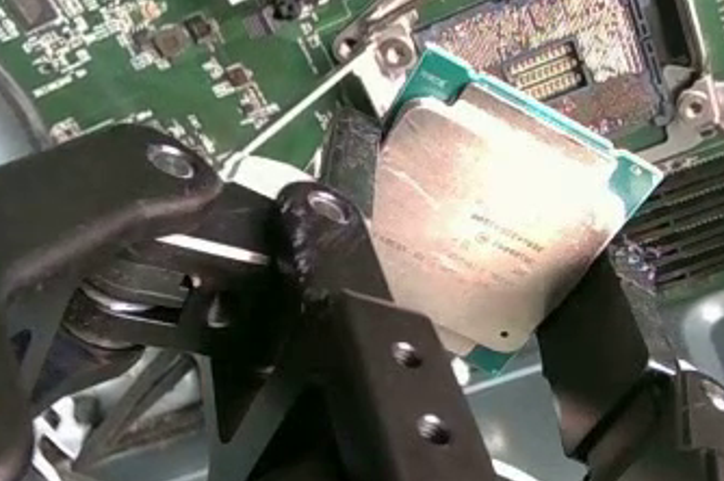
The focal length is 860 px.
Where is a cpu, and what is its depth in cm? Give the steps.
Location: (488, 219)
Endpoints: (378, 156), (586, 272)
Apparent size = sqrt((586 - 378)^2 + (272 - 156)^2) = 238 px
Real size: about 4.1 cm
Depth = focal length * real size / apparent size = 860 * 4.1 / 238 = 14.8 cm
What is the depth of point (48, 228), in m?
0.085
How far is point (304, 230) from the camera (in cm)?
11.2
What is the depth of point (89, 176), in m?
0.095
